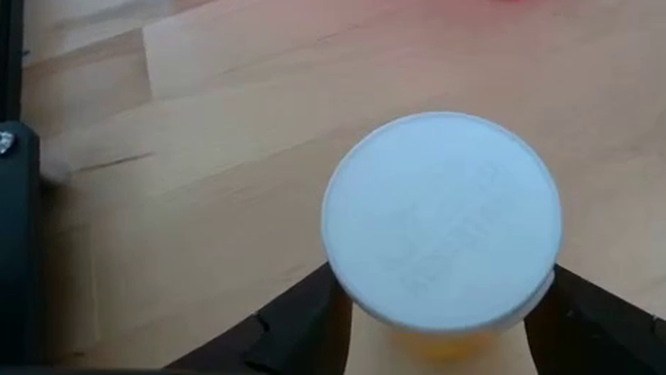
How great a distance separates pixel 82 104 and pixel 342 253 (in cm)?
17.2

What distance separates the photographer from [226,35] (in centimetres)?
21.0

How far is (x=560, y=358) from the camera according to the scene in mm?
78

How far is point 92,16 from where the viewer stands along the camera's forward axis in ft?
0.764

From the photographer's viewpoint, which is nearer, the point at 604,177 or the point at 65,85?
the point at 604,177

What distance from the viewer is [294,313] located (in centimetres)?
7.5

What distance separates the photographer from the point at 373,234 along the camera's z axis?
0.081 m

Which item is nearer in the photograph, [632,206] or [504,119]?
[632,206]

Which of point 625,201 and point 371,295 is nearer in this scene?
point 371,295

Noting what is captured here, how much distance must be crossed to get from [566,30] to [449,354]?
0.435ft

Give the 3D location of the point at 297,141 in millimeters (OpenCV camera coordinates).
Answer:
(-13, -17, 176)

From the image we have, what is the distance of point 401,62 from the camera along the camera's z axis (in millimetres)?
184

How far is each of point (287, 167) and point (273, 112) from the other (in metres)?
0.026

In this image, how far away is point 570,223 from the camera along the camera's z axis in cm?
14.2

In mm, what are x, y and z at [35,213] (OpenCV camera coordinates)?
(-98, 9, 162)

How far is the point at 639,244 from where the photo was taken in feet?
0.440

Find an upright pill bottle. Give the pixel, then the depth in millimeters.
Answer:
(439,224), 79 millimeters

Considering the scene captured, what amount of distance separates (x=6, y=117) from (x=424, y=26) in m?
0.175
